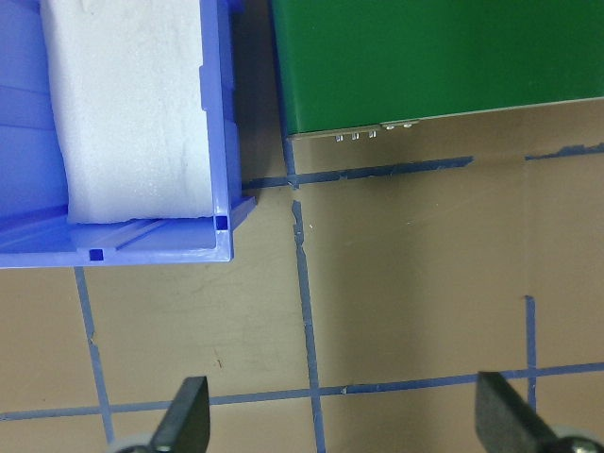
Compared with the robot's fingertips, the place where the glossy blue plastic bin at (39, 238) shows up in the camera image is higher.
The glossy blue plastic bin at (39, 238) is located 31 centimetres from the end effector's fingertips.
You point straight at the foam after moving 17 centimetres left and 18 centimetres up.
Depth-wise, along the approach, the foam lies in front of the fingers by 25 centimetres.
